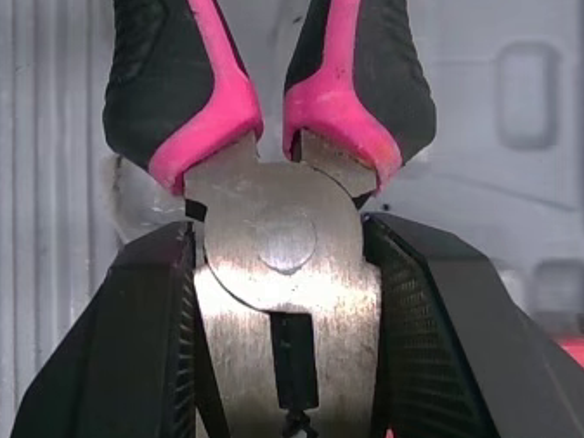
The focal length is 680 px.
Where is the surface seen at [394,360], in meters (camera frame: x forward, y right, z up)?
(0.083, 0.012, -0.017)

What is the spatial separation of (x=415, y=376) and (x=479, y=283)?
0.48 inches

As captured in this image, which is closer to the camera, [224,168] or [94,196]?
[224,168]

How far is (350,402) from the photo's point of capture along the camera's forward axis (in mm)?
84

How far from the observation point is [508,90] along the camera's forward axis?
6.11 inches

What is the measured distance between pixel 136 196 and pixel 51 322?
0.110 feet

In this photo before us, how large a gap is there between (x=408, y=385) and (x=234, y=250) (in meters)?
0.03

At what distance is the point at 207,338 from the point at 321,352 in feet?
0.05

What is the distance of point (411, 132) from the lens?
3.74 inches

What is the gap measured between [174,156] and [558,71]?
10.3 cm

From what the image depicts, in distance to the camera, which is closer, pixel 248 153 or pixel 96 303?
pixel 96 303

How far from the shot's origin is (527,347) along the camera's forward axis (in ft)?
0.22

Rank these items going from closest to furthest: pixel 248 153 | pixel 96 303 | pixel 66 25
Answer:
1. pixel 96 303
2. pixel 248 153
3. pixel 66 25

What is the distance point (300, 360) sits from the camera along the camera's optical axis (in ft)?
0.28

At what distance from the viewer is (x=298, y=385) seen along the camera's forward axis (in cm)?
8.4

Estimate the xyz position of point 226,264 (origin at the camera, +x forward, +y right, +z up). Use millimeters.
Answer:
(87, -9, -6)

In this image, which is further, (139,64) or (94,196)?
(94,196)

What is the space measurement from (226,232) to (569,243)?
0.10 metres

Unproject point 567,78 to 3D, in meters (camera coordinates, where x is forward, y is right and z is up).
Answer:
(0.156, 0.060, 0.031)

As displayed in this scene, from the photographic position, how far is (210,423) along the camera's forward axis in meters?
0.09

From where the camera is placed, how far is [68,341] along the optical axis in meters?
0.07

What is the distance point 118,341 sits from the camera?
0.07 m

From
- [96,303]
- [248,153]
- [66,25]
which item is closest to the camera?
[96,303]
